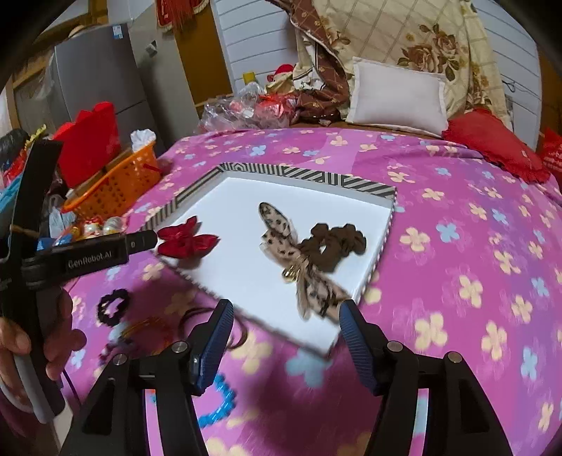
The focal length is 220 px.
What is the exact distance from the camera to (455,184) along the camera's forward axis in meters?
0.301

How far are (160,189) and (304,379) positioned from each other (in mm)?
541

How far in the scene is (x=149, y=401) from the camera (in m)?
0.147

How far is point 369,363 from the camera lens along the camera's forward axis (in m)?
0.071

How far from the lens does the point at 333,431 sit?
11.9 cm

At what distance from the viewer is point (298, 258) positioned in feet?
0.713

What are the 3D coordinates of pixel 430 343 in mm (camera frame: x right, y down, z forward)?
(132, 85, 148)

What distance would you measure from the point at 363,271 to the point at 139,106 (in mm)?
1510

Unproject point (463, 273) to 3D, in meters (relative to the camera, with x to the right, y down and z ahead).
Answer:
(0.208, 0.028, 0.184)

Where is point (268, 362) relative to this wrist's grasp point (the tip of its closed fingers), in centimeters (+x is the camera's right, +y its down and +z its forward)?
(-1.4, 6.3, 4.1)

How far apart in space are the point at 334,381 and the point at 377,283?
10.6cm

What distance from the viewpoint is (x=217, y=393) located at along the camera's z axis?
15.4 centimetres

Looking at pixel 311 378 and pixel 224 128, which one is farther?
pixel 224 128

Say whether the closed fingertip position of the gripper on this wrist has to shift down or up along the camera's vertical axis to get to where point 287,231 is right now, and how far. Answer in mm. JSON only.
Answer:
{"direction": "up", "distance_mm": 55}

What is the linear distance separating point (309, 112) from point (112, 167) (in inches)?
28.16

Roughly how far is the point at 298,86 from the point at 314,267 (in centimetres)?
89.2

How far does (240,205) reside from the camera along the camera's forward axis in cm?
34.3

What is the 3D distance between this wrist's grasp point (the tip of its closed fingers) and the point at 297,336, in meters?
0.069

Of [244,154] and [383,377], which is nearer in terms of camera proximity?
[383,377]

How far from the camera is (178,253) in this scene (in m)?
0.241

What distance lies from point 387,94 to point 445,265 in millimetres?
769

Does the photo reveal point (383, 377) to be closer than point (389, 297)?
Yes

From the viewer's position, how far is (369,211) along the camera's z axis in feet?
0.912

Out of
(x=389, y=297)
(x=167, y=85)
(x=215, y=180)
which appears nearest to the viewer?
(x=389, y=297)

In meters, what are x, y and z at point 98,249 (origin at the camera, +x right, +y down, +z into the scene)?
(-0.124, 0.000, 0.106)

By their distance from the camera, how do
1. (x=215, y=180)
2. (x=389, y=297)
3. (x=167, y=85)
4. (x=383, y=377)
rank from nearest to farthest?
(x=383, y=377), (x=389, y=297), (x=215, y=180), (x=167, y=85)

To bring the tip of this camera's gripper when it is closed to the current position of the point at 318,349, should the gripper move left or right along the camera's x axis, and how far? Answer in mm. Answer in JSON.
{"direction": "right", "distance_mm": 29}
